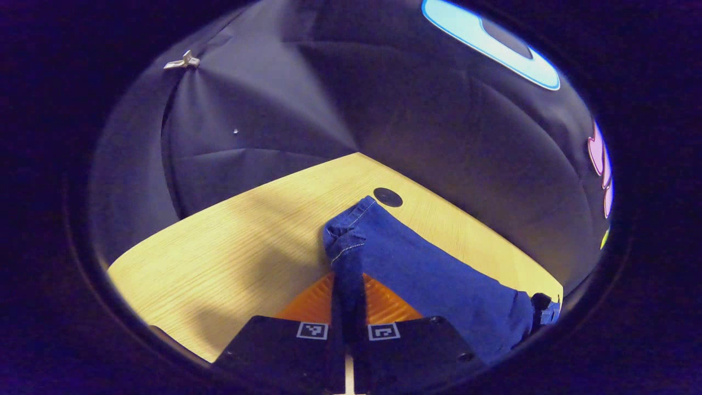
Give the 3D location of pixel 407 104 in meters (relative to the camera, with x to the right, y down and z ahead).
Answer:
(0.101, -0.196, 0.259)

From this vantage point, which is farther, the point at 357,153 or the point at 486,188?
the point at 357,153

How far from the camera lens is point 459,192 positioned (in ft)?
1.025

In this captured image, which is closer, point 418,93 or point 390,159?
point 418,93

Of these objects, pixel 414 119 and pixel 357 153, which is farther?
pixel 357 153

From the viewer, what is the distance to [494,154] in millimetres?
222

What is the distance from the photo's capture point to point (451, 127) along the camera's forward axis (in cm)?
24.3

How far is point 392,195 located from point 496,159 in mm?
213

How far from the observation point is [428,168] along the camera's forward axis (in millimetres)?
325

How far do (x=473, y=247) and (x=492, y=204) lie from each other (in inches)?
4.83

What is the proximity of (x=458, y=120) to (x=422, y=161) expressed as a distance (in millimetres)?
121

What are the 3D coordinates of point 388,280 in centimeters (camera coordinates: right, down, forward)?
(3.7, 8.8, 15.1)

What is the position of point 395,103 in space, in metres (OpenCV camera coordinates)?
(0.082, -0.201, 0.269)

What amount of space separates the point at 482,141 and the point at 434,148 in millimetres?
97

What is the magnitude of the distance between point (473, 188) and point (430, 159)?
11.1 cm

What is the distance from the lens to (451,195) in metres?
0.327

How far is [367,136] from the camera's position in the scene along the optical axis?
35.1 centimetres

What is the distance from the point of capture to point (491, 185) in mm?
259

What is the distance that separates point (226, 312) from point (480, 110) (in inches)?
16.76

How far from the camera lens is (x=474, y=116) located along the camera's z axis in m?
0.202

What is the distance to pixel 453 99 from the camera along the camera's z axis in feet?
0.674
